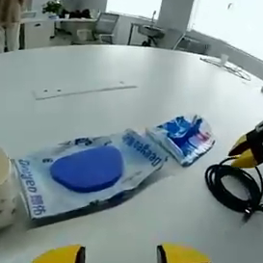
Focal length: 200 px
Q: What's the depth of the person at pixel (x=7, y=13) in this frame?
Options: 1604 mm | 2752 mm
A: 1604 mm
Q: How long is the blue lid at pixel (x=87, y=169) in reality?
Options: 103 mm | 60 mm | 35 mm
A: 103 mm
